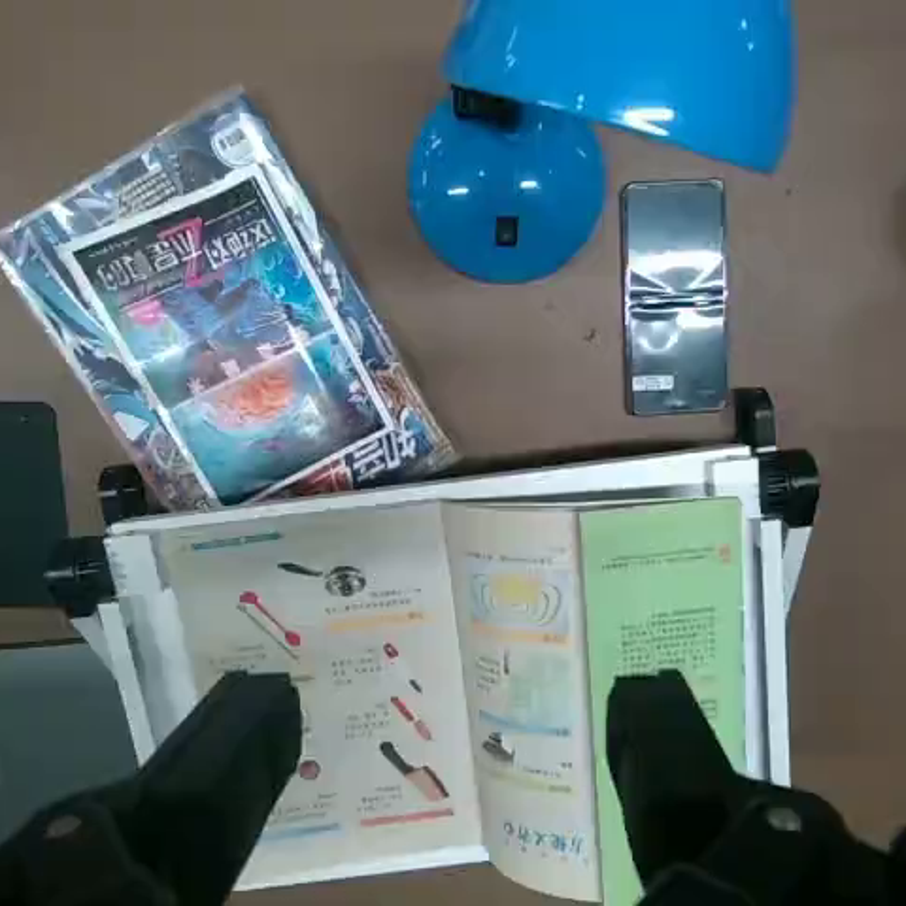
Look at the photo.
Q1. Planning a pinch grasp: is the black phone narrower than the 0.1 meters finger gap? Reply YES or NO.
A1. YES

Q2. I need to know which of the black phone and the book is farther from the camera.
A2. The black phone

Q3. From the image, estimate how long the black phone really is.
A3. About 0.168 meters

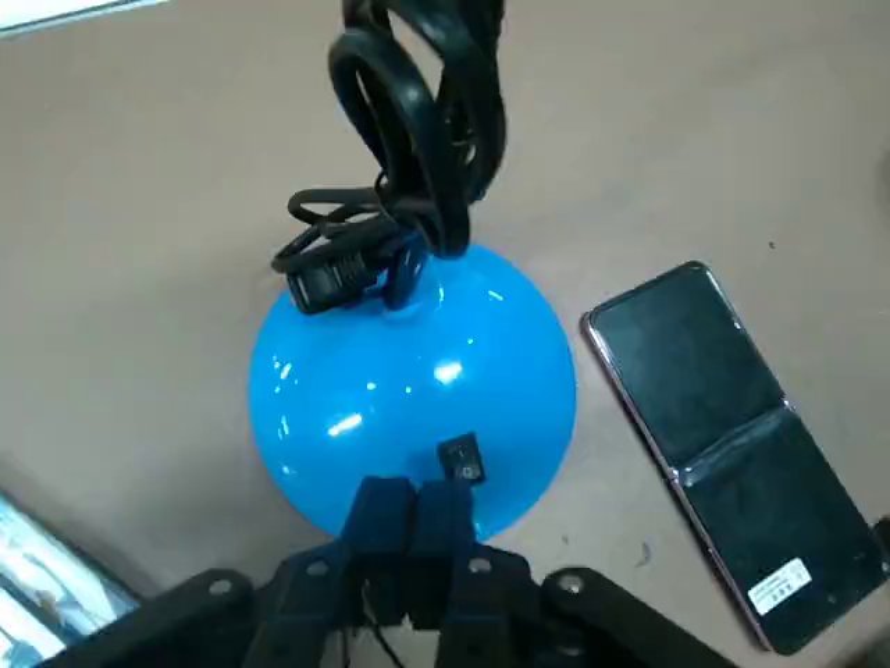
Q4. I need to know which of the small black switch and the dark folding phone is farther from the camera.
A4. The dark folding phone

